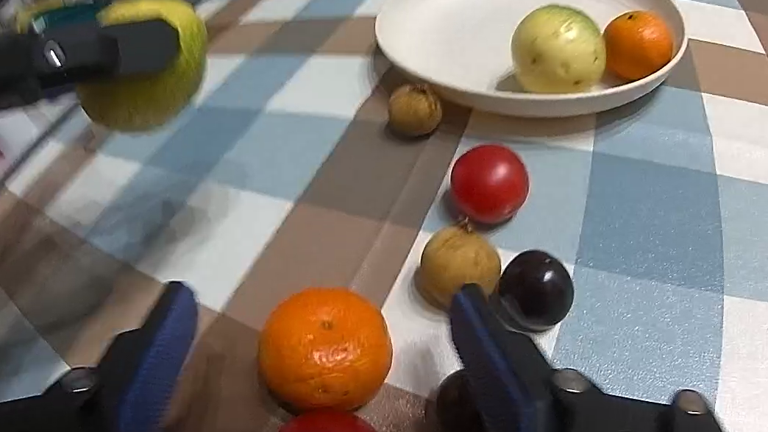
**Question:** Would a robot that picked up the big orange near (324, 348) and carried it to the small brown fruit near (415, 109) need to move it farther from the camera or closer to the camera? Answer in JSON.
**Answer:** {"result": "farther"}

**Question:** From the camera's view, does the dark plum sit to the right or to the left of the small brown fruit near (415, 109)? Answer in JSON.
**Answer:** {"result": "right"}

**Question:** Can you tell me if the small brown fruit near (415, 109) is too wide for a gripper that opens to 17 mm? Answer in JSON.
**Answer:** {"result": true}

